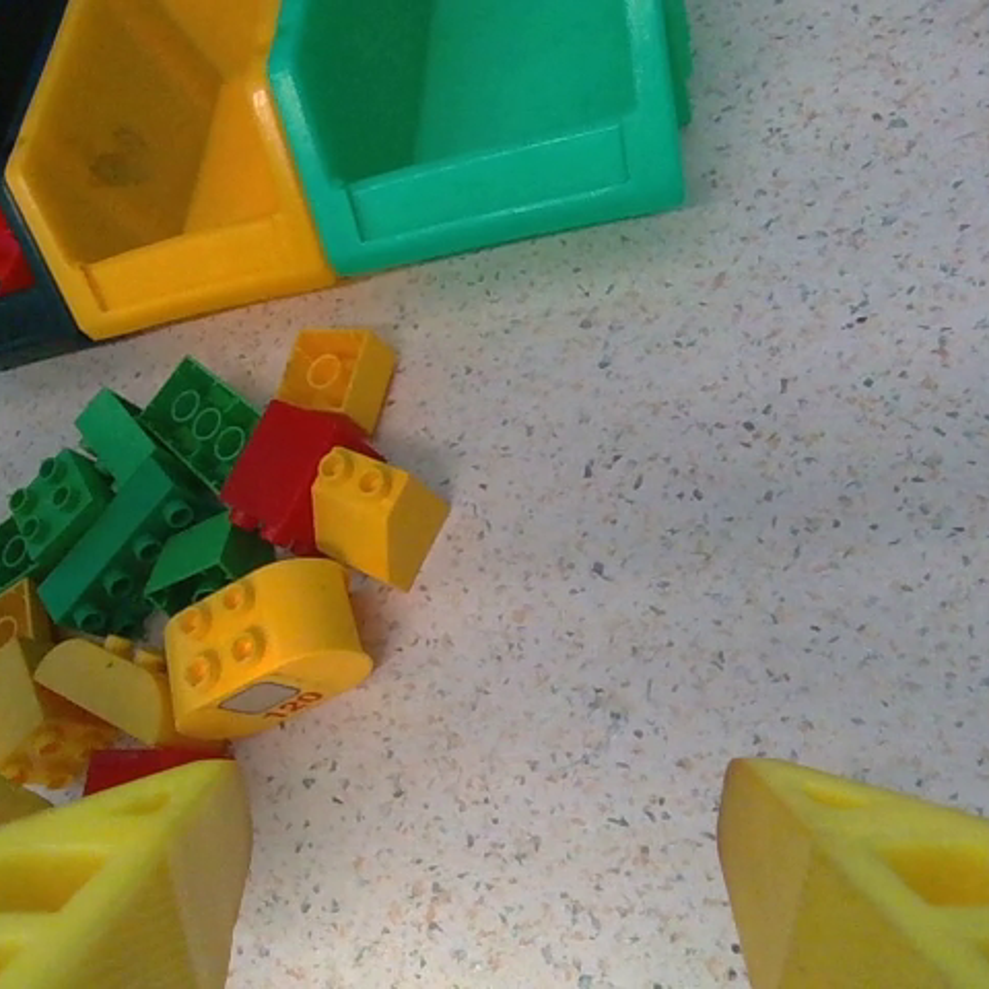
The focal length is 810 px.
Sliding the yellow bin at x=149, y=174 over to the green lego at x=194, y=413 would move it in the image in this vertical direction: down.
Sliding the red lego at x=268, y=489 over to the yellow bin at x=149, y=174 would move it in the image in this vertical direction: up.
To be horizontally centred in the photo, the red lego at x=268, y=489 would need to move right.
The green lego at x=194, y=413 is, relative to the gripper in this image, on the left.
